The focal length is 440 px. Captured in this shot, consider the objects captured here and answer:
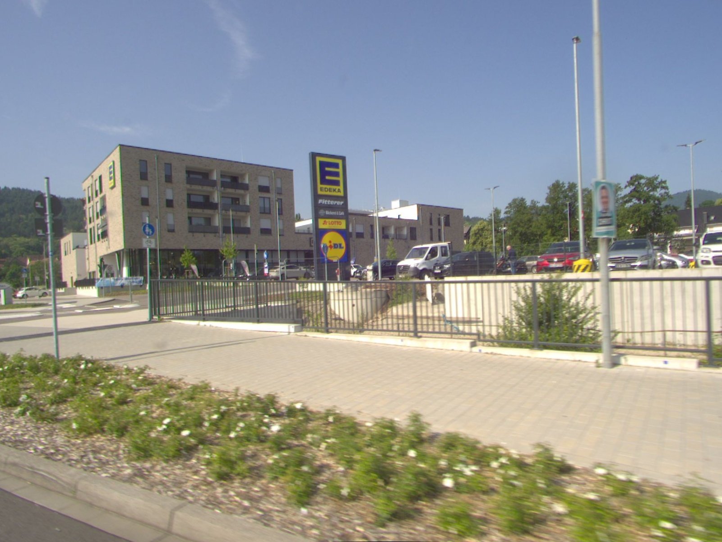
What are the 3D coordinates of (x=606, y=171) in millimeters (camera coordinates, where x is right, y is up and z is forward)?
(3752, 1462, 6613)

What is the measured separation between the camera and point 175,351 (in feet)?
30.9

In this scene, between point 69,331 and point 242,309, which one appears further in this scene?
point 242,309

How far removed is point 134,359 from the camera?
8803mm

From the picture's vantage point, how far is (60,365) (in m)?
7.64

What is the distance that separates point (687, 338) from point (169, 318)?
55.1 ft

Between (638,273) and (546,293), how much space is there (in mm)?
3581

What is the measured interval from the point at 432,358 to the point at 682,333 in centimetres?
724

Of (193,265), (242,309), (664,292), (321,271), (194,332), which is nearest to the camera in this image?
(194,332)

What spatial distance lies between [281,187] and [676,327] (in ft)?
204

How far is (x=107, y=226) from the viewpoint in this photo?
6544 centimetres

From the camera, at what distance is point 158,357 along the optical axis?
29.2ft

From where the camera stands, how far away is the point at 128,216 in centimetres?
5593

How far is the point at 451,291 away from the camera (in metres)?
17.8

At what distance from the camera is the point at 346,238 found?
1150 inches

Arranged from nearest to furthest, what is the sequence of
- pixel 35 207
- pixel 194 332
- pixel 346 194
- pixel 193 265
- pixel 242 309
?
pixel 35 207 → pixel 194 332 → pixel 242 309 → pixel 346 194 → pixel 193 265

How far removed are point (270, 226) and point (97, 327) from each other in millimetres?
55703

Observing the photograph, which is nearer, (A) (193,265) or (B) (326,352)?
(B) (326,352)

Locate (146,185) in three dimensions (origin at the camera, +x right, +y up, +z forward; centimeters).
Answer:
(-2691, 1027, 5740)

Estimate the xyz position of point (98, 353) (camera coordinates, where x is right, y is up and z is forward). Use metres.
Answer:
(-5.44, -1.66, 9.44)

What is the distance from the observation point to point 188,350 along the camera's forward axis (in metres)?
9.48

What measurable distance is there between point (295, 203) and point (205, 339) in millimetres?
61723

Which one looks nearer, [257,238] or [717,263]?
[717,263]
